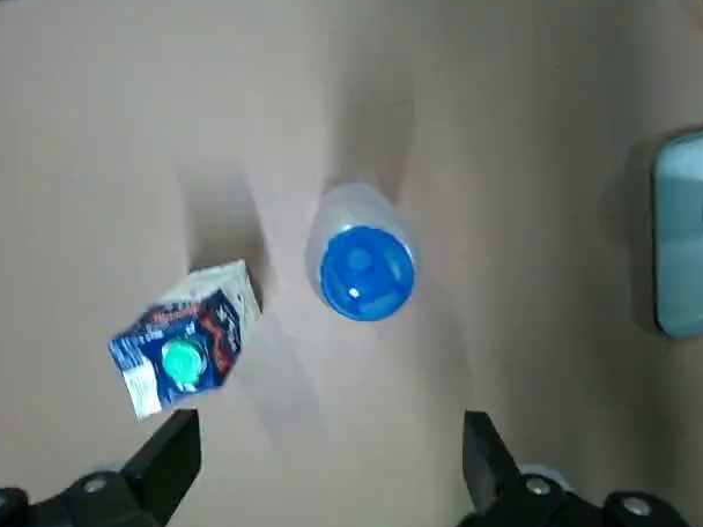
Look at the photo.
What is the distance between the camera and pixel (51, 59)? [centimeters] 47.3 centimeters
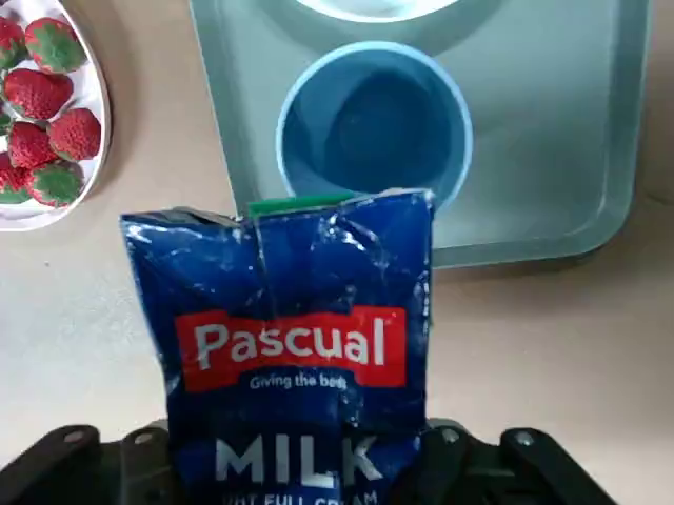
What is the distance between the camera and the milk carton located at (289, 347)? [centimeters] 8.6 centimeters
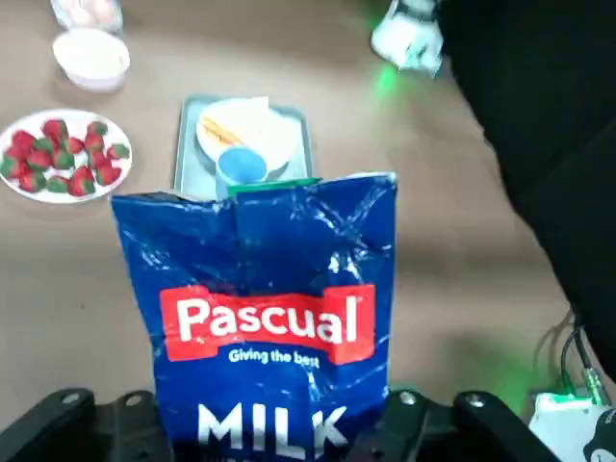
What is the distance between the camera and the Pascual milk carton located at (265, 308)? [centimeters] 8.4 centimeters
